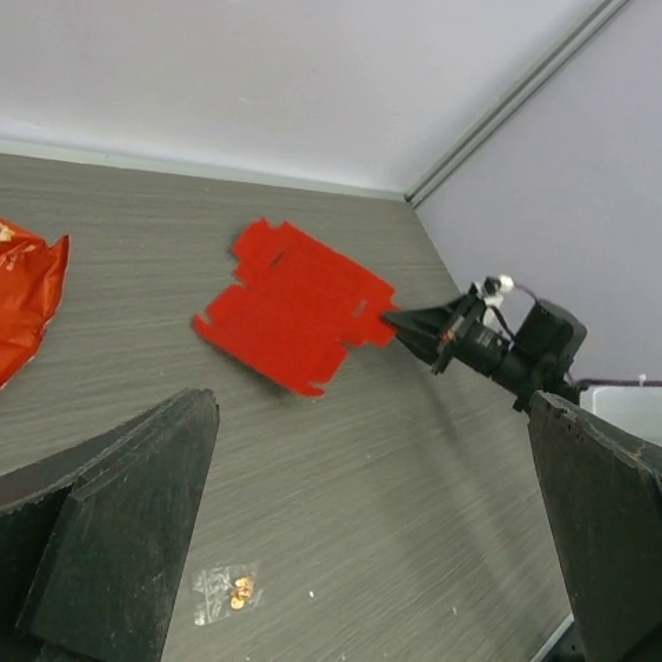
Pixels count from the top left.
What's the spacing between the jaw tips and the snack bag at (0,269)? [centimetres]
The snack bag at (0,269) is 45.0 cm away.
